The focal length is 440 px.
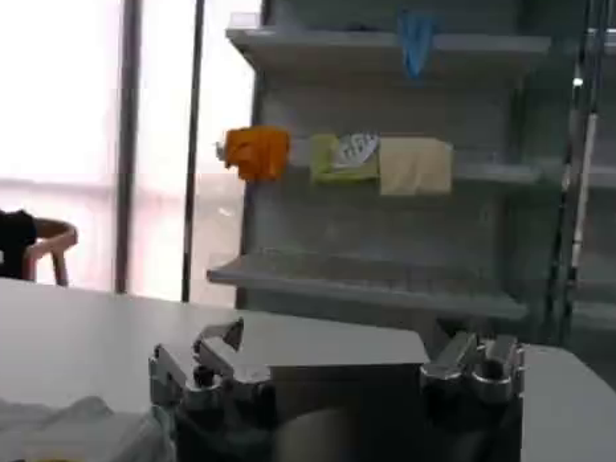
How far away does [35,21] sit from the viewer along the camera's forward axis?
209.5 cm

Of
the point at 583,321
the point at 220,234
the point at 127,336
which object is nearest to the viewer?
the point at 127,336

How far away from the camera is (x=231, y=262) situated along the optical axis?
1412 mm

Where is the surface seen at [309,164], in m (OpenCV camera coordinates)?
(0.005, -0.185, 1.231)

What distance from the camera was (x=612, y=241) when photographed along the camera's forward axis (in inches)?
55.74

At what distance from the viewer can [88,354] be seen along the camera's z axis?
20.55 inches

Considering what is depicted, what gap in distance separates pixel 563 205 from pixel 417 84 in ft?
2.336

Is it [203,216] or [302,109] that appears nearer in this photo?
[302,109]

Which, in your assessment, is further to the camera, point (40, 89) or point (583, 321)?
point (40, 89)

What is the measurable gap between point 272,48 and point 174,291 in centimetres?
120.0

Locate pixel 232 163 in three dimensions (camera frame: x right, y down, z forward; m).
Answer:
(-0.215, -0.193, 1.267)

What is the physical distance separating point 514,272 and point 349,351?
931mm

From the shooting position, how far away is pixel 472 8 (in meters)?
1.486

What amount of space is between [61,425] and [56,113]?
2133 millimetres

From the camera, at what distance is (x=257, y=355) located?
54.5 cm

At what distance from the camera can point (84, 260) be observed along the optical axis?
214.8cm

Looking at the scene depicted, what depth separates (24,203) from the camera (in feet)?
7.228

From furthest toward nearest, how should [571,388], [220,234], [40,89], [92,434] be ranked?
1. [40,89]
2. [220,234]
3. [571,388]
4. [92,434]

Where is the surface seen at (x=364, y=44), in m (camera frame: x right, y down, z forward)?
(0.158, -0.513, 1.204)

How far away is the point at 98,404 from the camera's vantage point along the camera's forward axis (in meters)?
0.384

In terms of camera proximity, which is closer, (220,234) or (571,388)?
(571,388)

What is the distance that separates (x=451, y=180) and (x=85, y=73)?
5.841 feet

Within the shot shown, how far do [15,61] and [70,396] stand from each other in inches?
90.35
